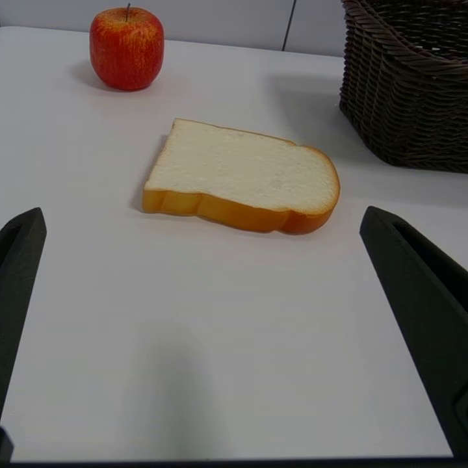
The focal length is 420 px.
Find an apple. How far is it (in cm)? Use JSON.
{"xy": [126, 30], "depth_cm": 39.9}
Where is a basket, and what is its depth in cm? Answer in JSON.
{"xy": [464, 86], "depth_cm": 29.6}
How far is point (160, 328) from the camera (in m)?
0.219
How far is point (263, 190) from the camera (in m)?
0.289
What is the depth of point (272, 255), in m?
0.269
